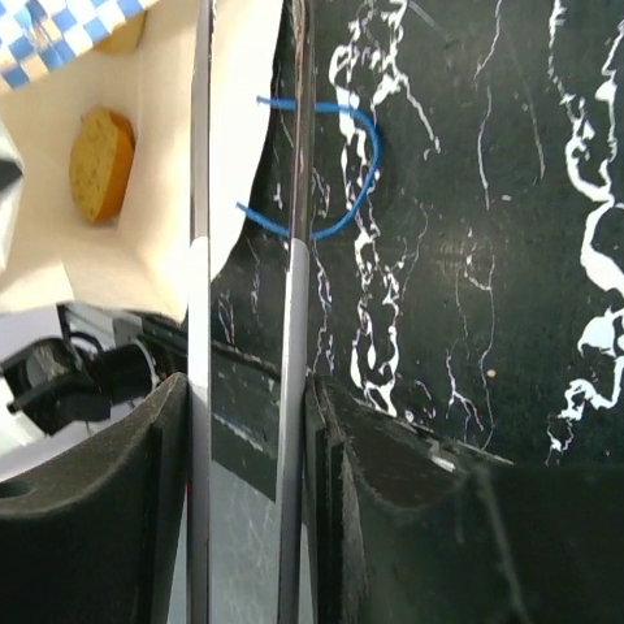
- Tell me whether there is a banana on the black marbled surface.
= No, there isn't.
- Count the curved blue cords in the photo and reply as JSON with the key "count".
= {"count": 1}
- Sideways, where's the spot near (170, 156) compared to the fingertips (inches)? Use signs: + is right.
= -2.9
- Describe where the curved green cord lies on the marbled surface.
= The curved cord is blue, not green, and it lies on the black marbled surface to the right of the pale paper-like material, passing behind the gripper's rods.
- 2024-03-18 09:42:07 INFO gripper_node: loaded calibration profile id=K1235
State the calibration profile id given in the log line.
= The calibration profile id is K1235.
